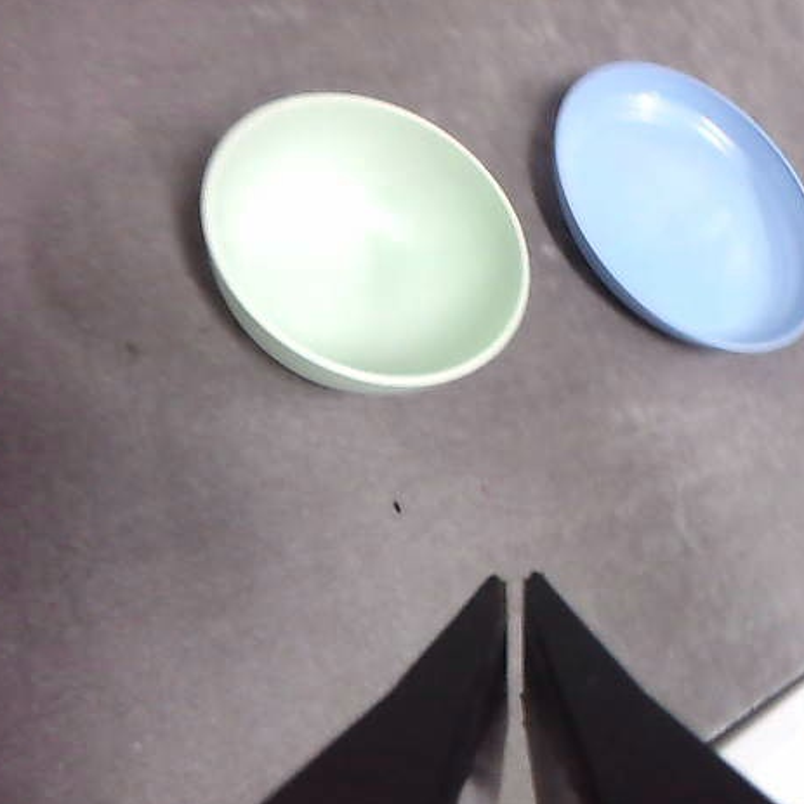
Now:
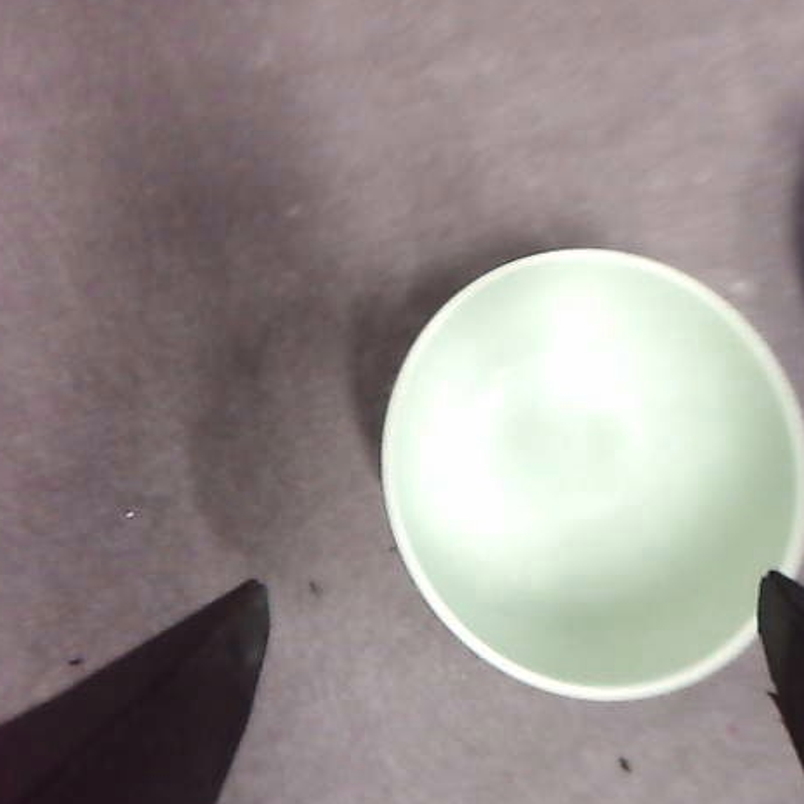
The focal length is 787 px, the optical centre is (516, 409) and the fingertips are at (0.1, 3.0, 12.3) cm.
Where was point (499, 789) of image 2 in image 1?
[289, 514]
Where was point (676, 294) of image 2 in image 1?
[437, 145]
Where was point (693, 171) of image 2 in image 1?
[456, 112]
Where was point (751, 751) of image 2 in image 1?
[498, 505]
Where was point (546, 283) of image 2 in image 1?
[342, 123]
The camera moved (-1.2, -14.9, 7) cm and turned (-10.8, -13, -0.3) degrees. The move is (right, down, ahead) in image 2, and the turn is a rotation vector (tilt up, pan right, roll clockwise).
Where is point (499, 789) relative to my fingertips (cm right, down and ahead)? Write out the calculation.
In image 1: (289, 514)
Lens distortion: small
With the camera's turn undone = (289, 514) rotated by (10.8, 13, 0.3) degrees = (475, 363)
Shift in y = 363 - 789 = -426 px
Pixels from centre = 363 - 409 = -46 px
Depth = (focal length * move down - pixels from centre * move ahead) / shift = (787 * (-14.9) - (-46) * 7) / (-426) = (-11726.3 - (-322)) / (-426) = -11404.3 / (-426) = 26.8 cm
Right of the camera = (x - centre x) * depth / focal length = (499 - 516) * 26.8 / 787 = -0.6 cm
Down from the camera = (y - centre y) * depth / focal length = (789 - 409) * 26.8 / 787 = 12.9 cm
Offset = (right, down, depth) - fingertips = (-0.6, 12.9, 26.8) - (0.1, 3.0, 12.3) = (-0.7, 9.9, 14.5) cm
If I closed now, would that point be between the fingertips? no
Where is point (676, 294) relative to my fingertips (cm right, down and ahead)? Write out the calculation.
In image 1: (437, 145)
Lens distortion: small
With the camera's turn undone = (437, 145) rotated by (10.8, 13, 0.3) degrees = (620, -35)
Shift in y = -35 - 294 = -329 px
Pixels from centre = -35 - 409 = -444 px
Depth = (focal length * move down - pixels from centre * move ahead) / shift = (787 * (-14.9) - (-444) * 7) / (-329) = (-11726.3 - (-3108)) / (-329) = -8618.3 / (-329) = 26.2 cm
Right of the camera = (x - centre x) * depth / focal length = (676 - 516) * 26.2 / 787 = 5.3 cm
Down from the camera = (y - centre y) * depth / focal length = (294 - 409) * 26.2 / 787 = -3.8 cm
Offset = (right, down, depth) - fingertips = (5.3, -3.8, 26.2) - (0.1, 3.0, 12.3) = (5.2, -6.8, 13.9) cm
If I closed now, would that point be between the fingertips? no
